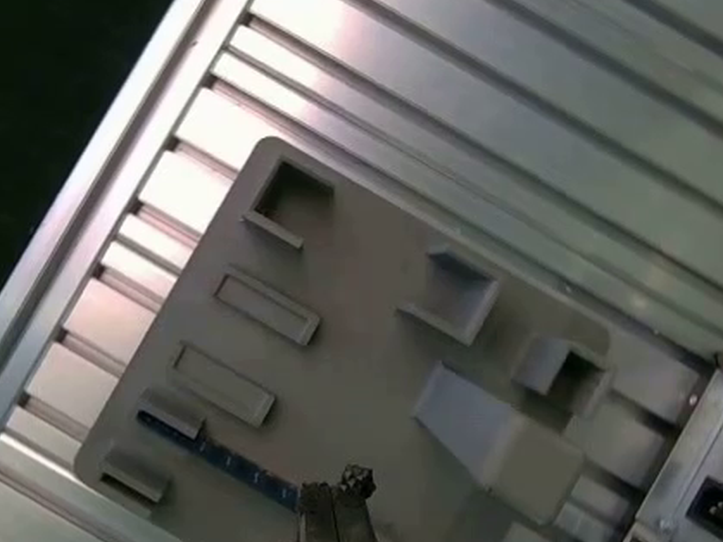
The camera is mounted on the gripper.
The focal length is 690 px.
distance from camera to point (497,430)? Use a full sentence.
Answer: Point (497,430) sits 24.0 centimetres from the camera.
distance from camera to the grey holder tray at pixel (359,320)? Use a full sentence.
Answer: The grey holder tray at pixel (359,320) sits 36.5 centimetres from the camera.
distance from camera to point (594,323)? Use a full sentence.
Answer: Point (594,323) sits 38.3 centimetres from the camera.
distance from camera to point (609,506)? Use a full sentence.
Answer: Point (609,506) sits 39.0 centimetres from the camera.
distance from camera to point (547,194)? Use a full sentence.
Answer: Point (547,194) sits 38.5 centimetres from the camera.
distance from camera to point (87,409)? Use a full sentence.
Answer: Point (87,409) sits 35.5 centimetres from the camera.
